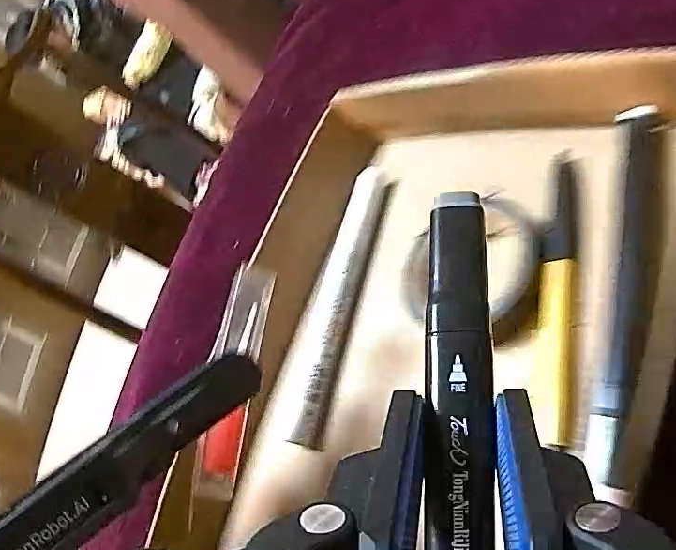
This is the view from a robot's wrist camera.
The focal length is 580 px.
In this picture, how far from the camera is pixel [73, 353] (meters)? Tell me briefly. The distance between the lens and pixel [73, 353] is 2.863 m.
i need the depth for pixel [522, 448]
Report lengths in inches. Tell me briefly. From where the picture was taken, pixel [522, 448] is about 3.7 in away.
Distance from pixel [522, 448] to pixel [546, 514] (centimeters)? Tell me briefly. The direct distance between pixel [546, 514] and pixel [522, 448] works out to 1.9 cm.
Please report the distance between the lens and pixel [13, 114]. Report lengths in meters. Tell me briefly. Along the camera's viewing axis, pixel [13, 114] is 0.789 m out.
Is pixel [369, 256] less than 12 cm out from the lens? No
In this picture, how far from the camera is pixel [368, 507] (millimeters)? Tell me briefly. Seen from the camera, pixel [368, 507] lies at a depth of 86 mm.
